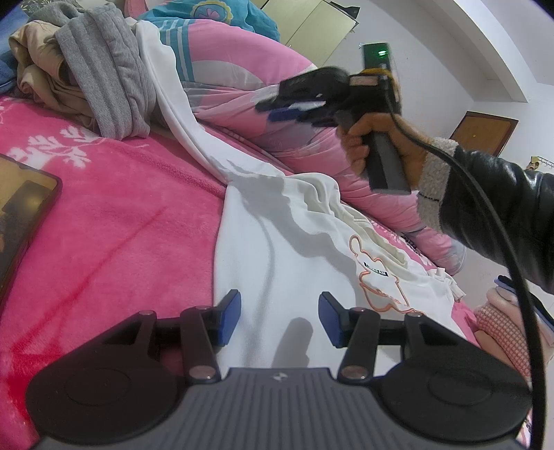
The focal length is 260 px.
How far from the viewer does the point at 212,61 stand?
0.450 m

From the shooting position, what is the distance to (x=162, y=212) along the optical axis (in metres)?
0.183

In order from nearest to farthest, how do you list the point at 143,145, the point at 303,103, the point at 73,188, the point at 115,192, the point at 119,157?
the point at 73,188
the point at 115,192
the point at 119,157
the point at 143,145
the point at 303,103

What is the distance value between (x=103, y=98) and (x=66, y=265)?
0.659 ft

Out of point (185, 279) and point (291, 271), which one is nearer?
point (185, 279)

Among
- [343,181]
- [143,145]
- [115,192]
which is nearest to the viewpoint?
[115,192]

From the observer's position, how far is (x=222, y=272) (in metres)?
0.171

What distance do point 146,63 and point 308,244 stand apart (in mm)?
331

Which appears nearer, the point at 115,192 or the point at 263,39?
the point at 115,192

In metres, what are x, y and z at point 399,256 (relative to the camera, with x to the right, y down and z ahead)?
(0.249, 0.040, 0.493)

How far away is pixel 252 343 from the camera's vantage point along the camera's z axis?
13.6 centimetres

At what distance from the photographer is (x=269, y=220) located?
10.97 inches

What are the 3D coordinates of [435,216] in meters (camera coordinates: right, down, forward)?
(0.159, -0.022, 0.228)

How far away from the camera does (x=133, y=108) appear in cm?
23.4

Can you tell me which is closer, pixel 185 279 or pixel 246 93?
pixel 185 279

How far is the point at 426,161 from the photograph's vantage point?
228mm

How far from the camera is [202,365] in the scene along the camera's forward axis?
0.065 meters

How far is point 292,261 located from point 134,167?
6.89 inches

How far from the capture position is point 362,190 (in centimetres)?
66.0

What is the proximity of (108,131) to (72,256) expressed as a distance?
182 millimetres

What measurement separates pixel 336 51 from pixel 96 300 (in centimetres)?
274.8

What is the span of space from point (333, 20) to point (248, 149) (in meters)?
1.982

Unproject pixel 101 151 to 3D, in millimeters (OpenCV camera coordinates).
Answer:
(-169, -82, 195)
